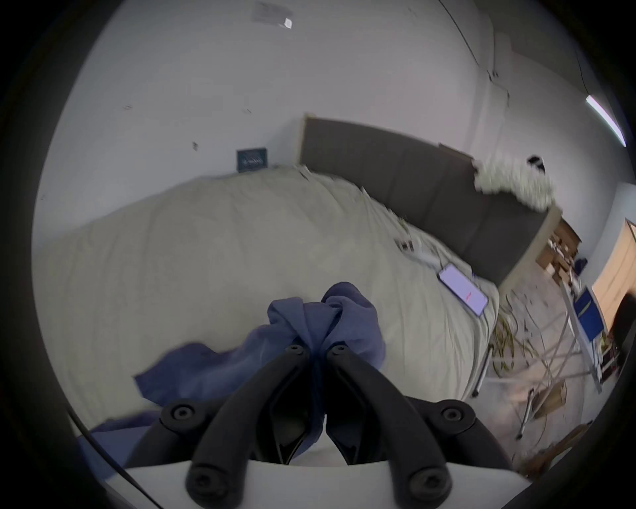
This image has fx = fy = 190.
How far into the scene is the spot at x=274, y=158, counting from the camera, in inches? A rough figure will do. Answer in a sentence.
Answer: From the lens, the spot at x=274, y=158 is about 41 in away.
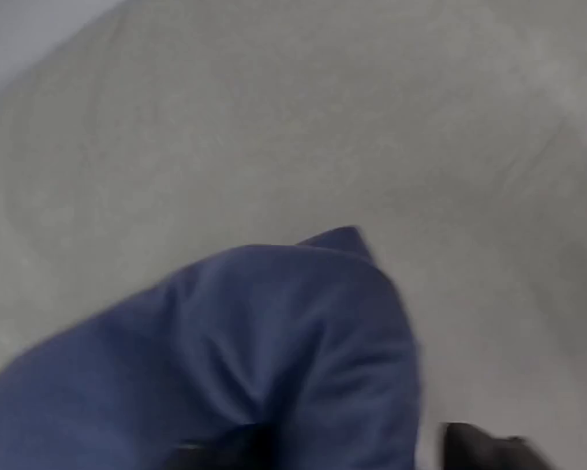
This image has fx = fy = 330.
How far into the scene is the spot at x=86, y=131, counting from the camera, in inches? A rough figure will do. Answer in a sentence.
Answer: From the lens, the spot at x=86, y=131 is about 11 in away.
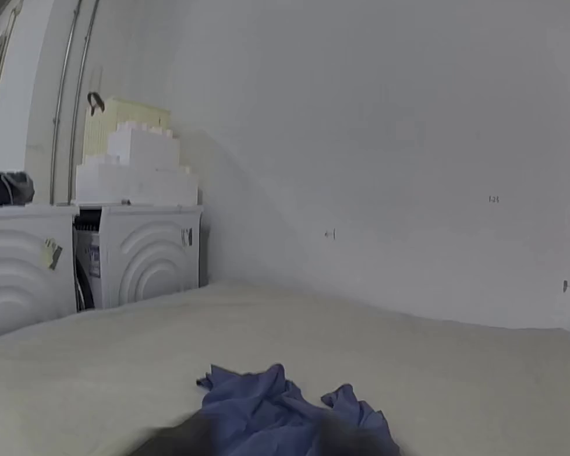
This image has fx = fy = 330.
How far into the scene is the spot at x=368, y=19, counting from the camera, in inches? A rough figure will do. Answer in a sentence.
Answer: From the lens, the spot at x=368, y=19 is about 50 in away.
